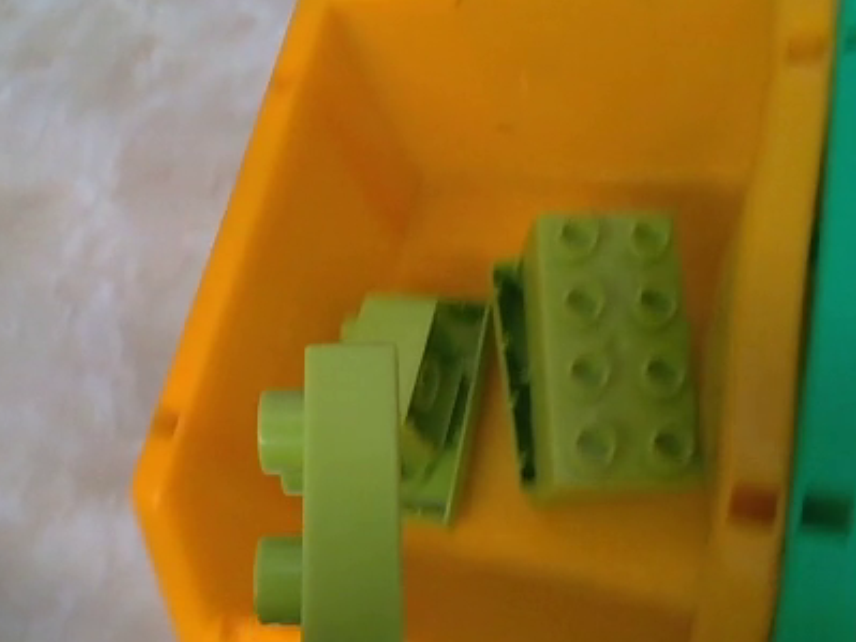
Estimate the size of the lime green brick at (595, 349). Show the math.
Physical span ~ 6.1 cm
Edges: (582, 216), (609, 490)
Span in the image = sqrt((609 - 582)**2 + (490 - 216)**2) = 275 px
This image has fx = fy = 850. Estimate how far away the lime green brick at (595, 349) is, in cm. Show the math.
Distance = focal length * physical span / span in the image = 850 * 6.1 / 275 = 18.9 cm
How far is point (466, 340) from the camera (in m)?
0.232
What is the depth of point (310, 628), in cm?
7.8
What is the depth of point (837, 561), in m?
0.122
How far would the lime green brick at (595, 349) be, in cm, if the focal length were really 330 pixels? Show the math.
Distance = focal length * physical span / span in the image = 330 * 6.1 / 275 = 7.3 cm
